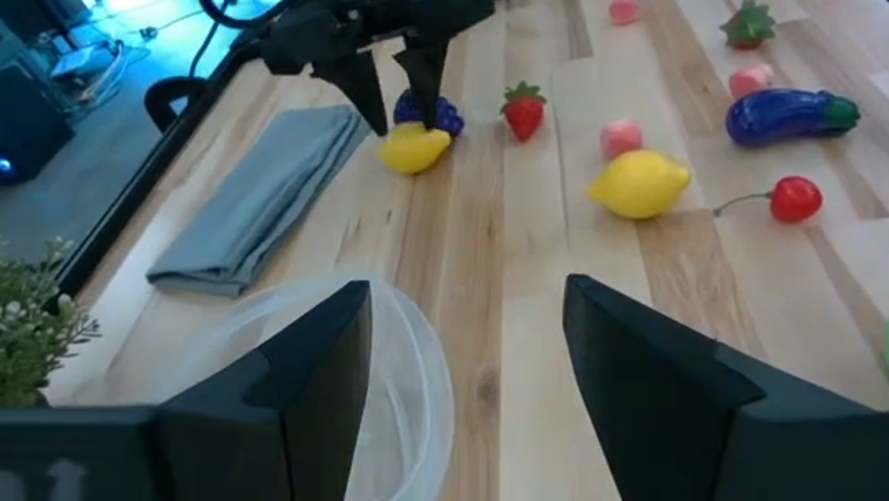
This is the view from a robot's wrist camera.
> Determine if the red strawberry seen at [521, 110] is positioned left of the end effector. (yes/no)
No
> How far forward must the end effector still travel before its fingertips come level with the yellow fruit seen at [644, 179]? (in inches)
About 9 inches
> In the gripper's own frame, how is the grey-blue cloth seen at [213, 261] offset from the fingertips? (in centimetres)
17 centimetres left, 13 centimetres down and 29 centimetres forward
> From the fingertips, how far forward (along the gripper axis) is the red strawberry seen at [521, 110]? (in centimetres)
About 35 centimetres
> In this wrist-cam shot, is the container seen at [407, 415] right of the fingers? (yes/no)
No
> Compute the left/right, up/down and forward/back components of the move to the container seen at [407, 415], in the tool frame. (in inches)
1 inch left, 6 inches down and 6 inches forward
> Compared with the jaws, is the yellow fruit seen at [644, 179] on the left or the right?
Right
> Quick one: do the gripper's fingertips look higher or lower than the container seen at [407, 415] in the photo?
Higher
